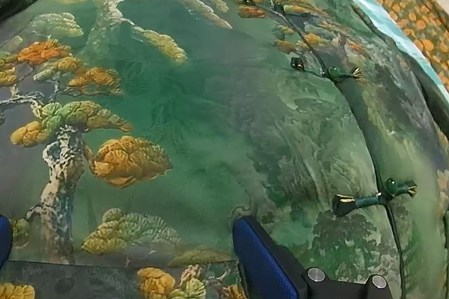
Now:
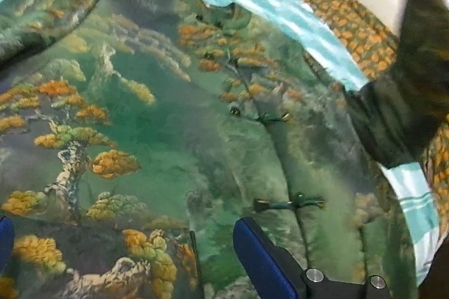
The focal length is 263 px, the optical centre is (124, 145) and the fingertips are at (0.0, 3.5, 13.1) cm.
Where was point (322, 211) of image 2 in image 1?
[413, 200]
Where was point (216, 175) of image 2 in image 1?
[282, 168]
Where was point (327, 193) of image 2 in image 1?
[415, 174]
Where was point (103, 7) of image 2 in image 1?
out of view
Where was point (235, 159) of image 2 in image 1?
[307, 137]
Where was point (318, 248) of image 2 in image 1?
[412, 256]
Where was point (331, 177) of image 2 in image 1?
[415, 152]
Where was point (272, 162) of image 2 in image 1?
[354, 135]
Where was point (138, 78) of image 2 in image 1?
[158, 26]
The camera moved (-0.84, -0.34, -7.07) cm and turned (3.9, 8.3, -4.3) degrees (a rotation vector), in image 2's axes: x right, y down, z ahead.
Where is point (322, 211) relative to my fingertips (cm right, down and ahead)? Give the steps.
In image 1: (413, 200)
Lens distortion: too large to triangulate
Depth by eye: about 17.3 cm
Right of the camera: about 17.0 cm
Down from the camera: about 5.6 cm
From the fingertips = (right, down, depth) - fingertips = (17.0, 5.6, 17.3) - (0.0, 3.5, 13.1) = (17.0, 2.1, 4.2) cm
Between the fingers? no
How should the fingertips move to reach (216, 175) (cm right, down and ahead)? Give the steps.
In image 1: (282, 168)
Lens distortion: too large to triangulate
Depth by eye: about 18.5 cm
Right of the camera: about 6.8 cm
Down from the camera: about 2.2 cm
From the fingertips = (right, down, depth) - fingertips = (6.8, 2.2, 18.5) - (0.0, 3.5, 13.1) = (6.8, -1.3, 5.4) cm
Between the fingers? no
